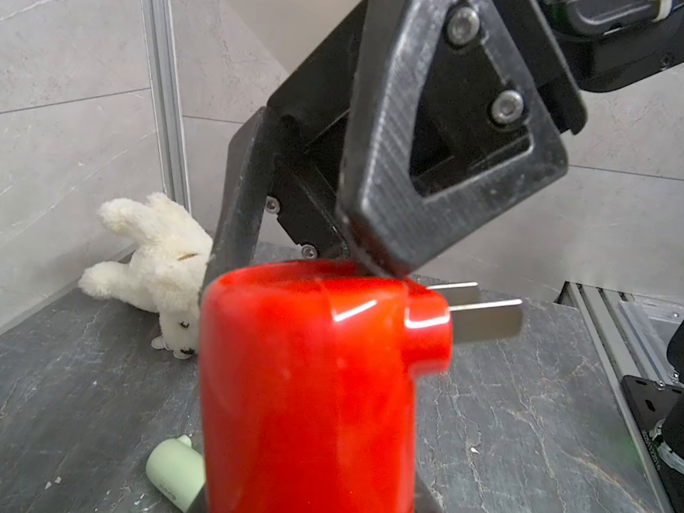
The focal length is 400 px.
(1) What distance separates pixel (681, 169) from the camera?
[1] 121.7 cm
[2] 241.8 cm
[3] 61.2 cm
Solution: 3
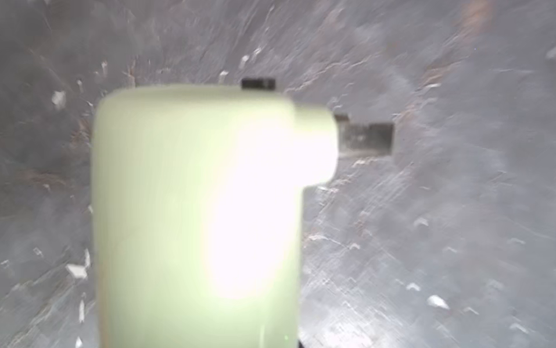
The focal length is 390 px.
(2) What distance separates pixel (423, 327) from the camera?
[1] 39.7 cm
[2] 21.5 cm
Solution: 2
